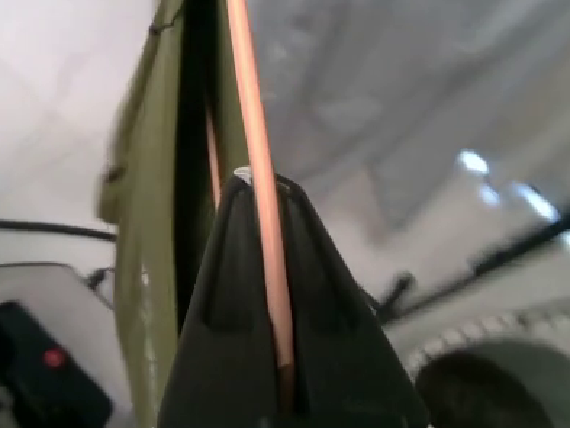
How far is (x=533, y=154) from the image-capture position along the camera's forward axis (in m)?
1.335

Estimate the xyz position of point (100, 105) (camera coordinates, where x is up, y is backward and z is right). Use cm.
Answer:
(31.0, -126.3, -52.3)

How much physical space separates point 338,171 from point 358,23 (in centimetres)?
33.2

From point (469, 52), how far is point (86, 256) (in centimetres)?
89.0

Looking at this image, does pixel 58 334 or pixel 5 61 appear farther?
pixel 5 61

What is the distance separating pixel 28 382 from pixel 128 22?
44.53 inches

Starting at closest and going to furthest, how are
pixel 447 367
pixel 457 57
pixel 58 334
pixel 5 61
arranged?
pixel 457 57 < pixel 58 334 < pixel 447 367 < pixel 5 61

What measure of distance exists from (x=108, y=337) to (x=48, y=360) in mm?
103

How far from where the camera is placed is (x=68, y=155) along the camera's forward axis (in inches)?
46.08

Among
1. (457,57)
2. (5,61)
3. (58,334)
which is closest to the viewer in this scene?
(457,57)

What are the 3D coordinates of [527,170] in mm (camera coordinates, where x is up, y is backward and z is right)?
(121, -1374, 655)

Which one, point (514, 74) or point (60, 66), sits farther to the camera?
point (60, 66)

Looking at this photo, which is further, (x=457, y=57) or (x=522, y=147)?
(x=522, y=147)

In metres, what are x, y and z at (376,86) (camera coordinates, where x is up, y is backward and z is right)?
(0.178, -0.668, 0.124)

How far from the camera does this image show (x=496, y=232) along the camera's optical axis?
140.6 cm

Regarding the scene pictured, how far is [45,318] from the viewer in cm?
77.3

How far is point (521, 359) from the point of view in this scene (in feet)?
3.244

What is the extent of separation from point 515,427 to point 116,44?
1430mm

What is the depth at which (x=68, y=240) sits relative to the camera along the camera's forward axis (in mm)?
1074

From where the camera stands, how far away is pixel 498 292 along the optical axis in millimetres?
1334

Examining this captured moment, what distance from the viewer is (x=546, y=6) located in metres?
0.587

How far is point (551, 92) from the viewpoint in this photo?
4.074 feet

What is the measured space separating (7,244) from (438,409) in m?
1.047
